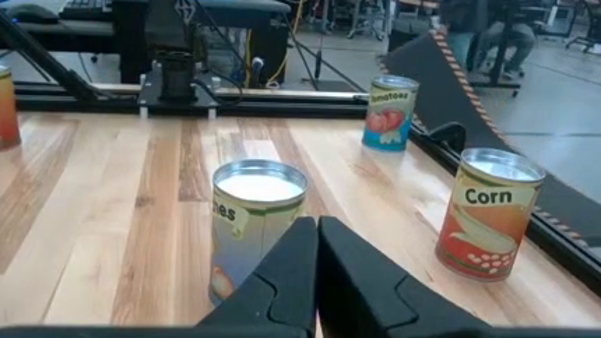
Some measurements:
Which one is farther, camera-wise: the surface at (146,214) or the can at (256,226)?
the surface at (146,214)

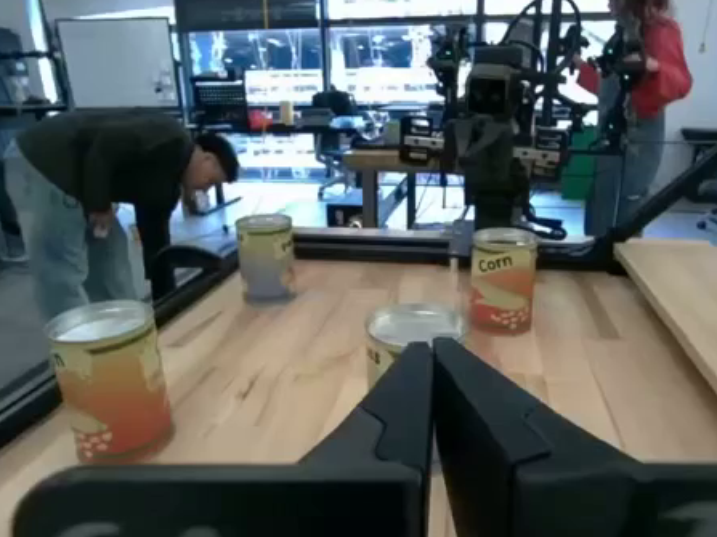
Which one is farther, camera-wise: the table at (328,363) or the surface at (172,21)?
the surface at (172,21)

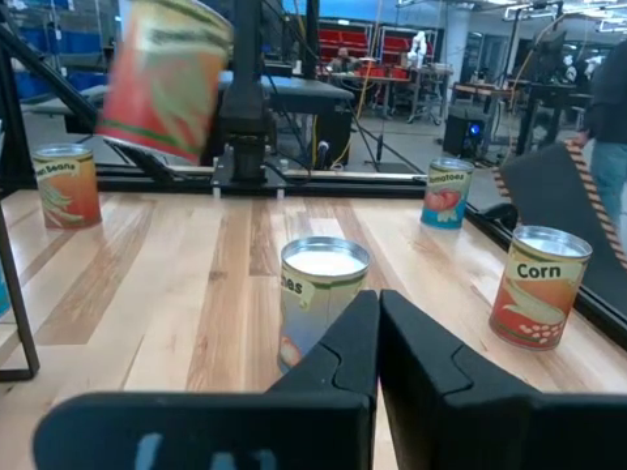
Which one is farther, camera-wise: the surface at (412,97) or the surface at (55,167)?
the surface at (412,97)

